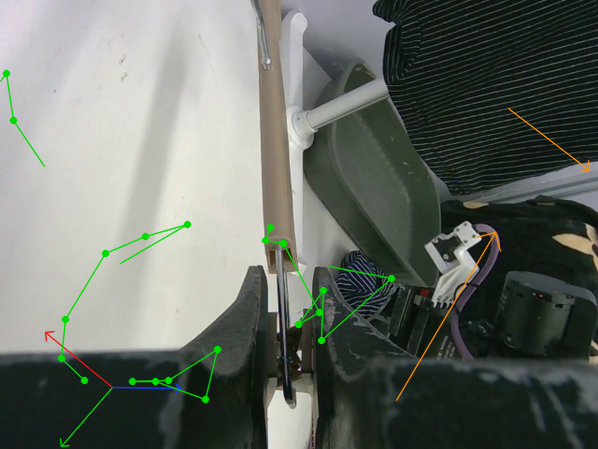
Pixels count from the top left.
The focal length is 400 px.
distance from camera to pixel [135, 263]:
0.31 meters
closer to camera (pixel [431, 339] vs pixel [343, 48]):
Pixel [431, 339]
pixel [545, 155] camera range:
0.32 meters
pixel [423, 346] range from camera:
0.37 meters
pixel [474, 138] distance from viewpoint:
0.34 meters
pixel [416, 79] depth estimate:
0.36 meters
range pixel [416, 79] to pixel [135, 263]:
0.28 meters
